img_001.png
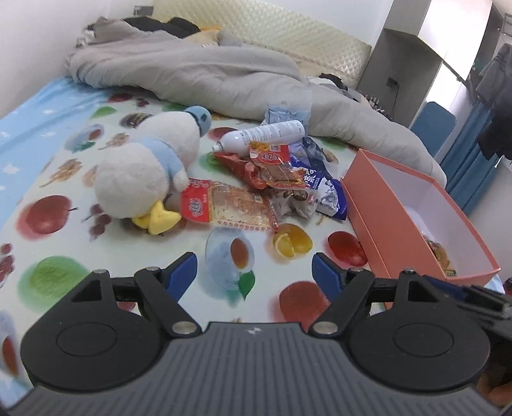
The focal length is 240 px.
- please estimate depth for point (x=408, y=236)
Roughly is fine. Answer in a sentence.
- Its depth is about 31cm.
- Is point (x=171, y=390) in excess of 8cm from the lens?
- No.
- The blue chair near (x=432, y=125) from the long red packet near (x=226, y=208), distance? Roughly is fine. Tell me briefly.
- 191cm
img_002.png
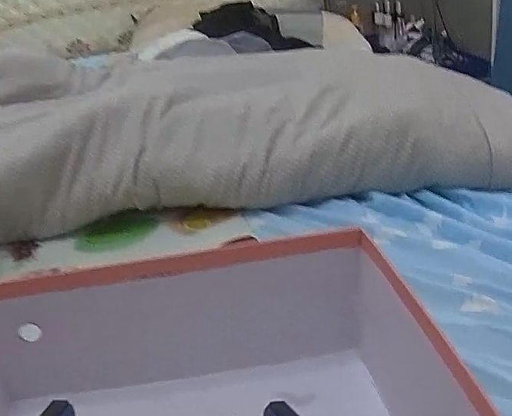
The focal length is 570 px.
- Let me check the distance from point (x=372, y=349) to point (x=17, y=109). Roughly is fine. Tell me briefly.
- Approximately 61cm.
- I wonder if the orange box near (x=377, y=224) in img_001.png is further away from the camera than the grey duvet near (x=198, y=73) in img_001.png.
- No.
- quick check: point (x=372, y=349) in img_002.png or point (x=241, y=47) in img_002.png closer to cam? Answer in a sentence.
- It looks like point (x=372, y=349) in img_002.png is nearer.
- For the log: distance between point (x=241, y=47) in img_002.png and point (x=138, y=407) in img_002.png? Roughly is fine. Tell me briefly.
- Looks like 95cm.
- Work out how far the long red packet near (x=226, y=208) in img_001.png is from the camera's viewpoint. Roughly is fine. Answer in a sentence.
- It's roughly 38cm from the lens.
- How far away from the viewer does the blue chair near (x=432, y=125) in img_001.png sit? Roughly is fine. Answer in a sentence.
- The depth is 145cm.
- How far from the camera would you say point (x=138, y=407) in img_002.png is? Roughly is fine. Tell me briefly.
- Roughly 43cm.
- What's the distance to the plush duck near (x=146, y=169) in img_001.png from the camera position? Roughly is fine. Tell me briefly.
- Close to 26cm.
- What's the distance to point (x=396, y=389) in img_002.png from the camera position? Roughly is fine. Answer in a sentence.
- I'd estimate 39cm.
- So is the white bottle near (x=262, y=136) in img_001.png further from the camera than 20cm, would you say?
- Yes.
